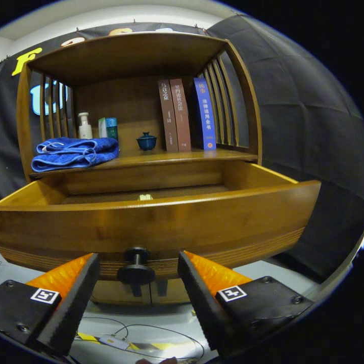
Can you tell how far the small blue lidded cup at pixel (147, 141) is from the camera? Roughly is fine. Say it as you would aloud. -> twenty inches
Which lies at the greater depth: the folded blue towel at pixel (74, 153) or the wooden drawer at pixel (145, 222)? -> the folded blue towel
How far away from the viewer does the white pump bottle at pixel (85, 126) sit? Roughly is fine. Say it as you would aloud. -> eighteen inches
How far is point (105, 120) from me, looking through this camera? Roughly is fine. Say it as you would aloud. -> eighteen inches
